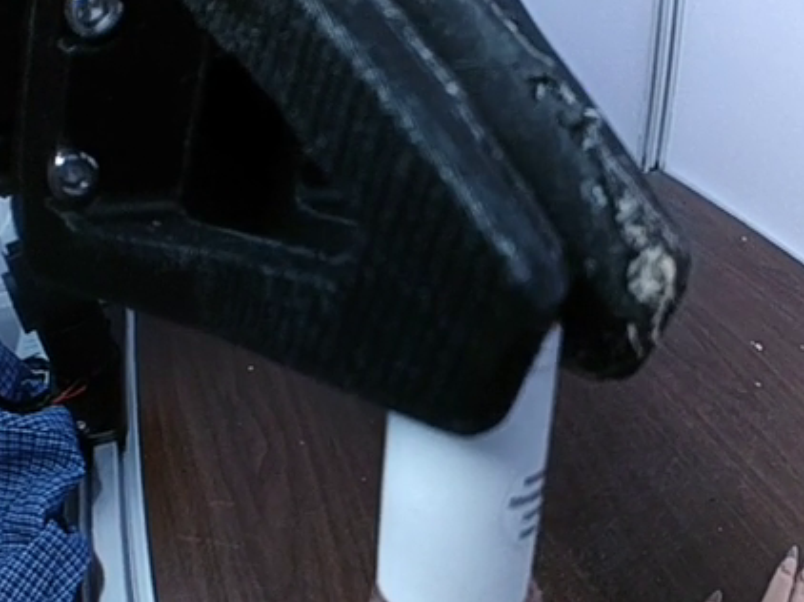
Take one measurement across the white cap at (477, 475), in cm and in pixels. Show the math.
True size ≈ 1.5 cm
Opposite edges: (384, 464), (541, 483)
Size in pixels = √((541 - 384)² + (483 - 464)²) = 158 px
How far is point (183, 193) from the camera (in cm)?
7.3
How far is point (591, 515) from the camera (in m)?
0.409
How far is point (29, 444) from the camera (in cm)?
39.0
